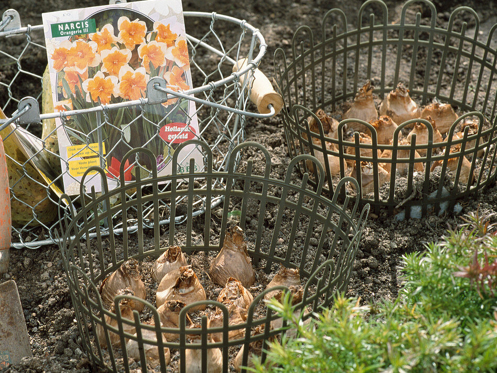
What's the range from the camera to the papery brown bulb skin near [233, 260]? (in inches) Answer in JSON. Answer: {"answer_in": 28.2}
Camera-to-green label on packet near [74, 28] range? (in inches) Answer in JSON. Answer: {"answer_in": 32.1}
Quick one: depth of the yellow plastic bag near [17, 159]? (in inches) Answer in JSON. Answer: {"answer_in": 31.2}
Say the depth of the seed packet near [118, 90]. (in inches) Answer in JSON. Answer: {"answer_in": 31.8}
Please tell me the depth of the surface at [212, 286] as seen from the camera. (in inches) Answer in JSON. Answer: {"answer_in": 28.5}
Estimate the real-world distance between the seed packet near [118, 90] and the yellow plastic bag near [17, 159]. (in inches) Answer in JSON. Answer: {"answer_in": 4.8}
Give me the range from the camera to the surface at [421, 213]. (in inches) Answer in JSON. Answer: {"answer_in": 32.1}
